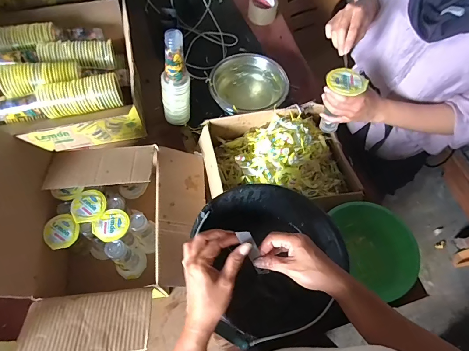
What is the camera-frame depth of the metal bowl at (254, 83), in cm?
90.7
